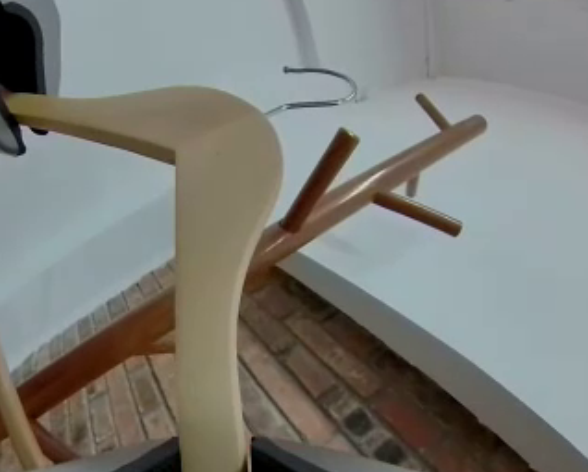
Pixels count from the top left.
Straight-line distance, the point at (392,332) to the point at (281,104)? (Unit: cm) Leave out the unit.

93.0

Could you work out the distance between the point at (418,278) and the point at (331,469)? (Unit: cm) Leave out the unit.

37.2

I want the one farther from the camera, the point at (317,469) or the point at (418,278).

point at (418,278)

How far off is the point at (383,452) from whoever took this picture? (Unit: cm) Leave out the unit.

32.2

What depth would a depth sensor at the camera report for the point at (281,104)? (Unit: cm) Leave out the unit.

105.1

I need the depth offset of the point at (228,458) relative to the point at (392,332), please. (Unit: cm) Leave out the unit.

-31.7

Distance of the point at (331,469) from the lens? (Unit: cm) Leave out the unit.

6.5

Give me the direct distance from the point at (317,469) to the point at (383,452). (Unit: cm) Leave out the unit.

36.8

